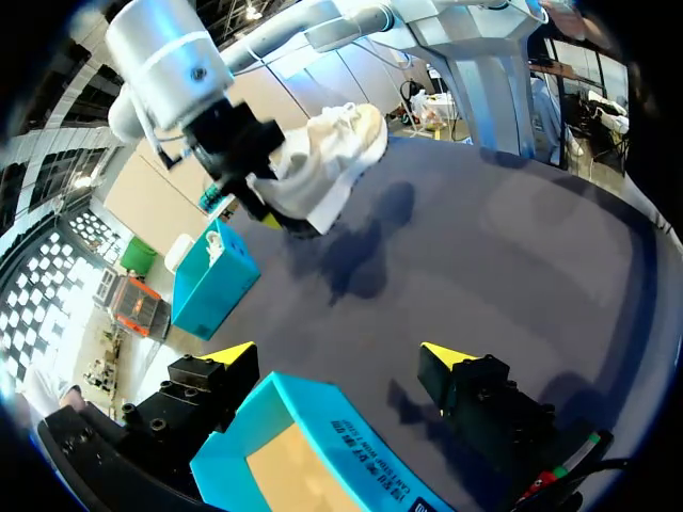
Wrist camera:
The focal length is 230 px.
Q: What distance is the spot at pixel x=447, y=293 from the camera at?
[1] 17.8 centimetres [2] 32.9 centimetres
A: 2
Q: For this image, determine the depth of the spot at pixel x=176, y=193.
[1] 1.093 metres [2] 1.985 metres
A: 2
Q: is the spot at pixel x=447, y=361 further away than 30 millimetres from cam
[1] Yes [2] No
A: 1
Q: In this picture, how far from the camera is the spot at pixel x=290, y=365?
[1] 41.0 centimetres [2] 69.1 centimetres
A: 1
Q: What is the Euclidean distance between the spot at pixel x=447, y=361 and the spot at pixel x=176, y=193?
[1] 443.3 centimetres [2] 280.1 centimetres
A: 2
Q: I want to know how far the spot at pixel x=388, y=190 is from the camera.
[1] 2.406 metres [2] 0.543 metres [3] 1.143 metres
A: 2
